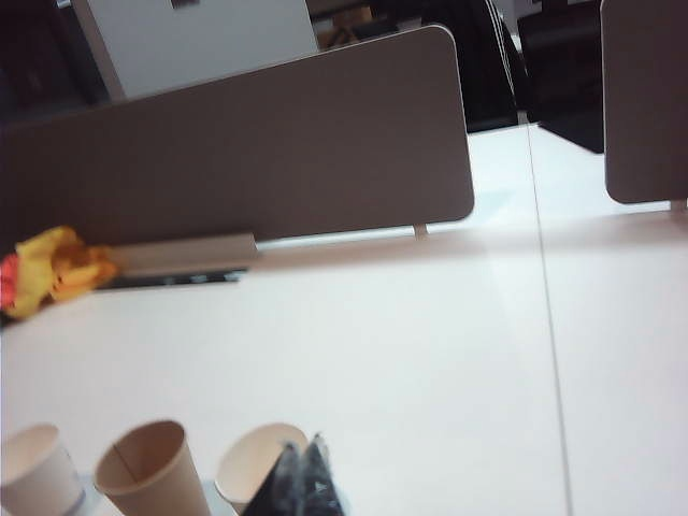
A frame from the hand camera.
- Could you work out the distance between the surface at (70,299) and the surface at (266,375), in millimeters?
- About 606 millimeters apart.
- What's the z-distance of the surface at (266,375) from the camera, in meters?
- The camera is 0.615 meters from the surface at (266,375).
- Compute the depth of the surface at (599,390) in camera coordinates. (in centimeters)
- Looks like 47.3 centimeters.
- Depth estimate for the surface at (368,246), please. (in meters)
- About 0.904 meters.
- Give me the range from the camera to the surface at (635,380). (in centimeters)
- 47.5 centimeters.
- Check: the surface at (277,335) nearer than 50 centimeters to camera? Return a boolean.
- false
